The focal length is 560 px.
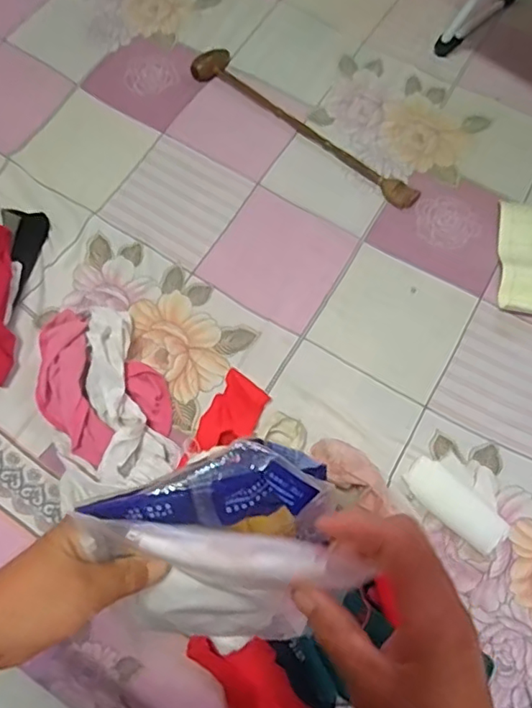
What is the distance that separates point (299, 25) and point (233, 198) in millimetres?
431

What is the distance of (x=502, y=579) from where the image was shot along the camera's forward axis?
0.682 m

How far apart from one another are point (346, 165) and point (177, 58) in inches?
15.48

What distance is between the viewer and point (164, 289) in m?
0.848

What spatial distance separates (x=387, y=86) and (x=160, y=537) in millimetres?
985

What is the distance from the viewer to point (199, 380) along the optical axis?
79.1cm

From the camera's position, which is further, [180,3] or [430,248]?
[180,3]

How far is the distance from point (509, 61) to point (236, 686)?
1.132 metres

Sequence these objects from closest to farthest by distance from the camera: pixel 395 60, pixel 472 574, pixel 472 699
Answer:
pixel 472 699 < pixel 472 574 < pixel 395 60

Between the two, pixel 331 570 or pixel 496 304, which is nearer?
pixel 331 570

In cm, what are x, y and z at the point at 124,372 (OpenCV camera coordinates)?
(-18.6, 2.4, 73.7)

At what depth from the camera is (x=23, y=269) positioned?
83.7 centimetres

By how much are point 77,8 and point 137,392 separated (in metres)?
0.812

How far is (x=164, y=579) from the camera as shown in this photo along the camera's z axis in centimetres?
36.9

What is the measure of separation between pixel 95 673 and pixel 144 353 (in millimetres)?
399

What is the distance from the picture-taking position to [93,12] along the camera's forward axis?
1.074 meters

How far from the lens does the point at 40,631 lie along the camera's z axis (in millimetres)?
306

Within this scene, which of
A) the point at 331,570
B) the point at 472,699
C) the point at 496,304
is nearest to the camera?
the point at 472,699

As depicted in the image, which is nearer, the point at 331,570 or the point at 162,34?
the point at 331,570

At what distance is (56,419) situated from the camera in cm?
73.0

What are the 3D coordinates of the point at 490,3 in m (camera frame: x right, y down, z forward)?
(0.441, -0.688, 1.101)

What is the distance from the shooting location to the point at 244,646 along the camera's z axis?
2.012 feet

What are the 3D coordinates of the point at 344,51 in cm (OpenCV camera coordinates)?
(14.8, -57.0, 105.5)
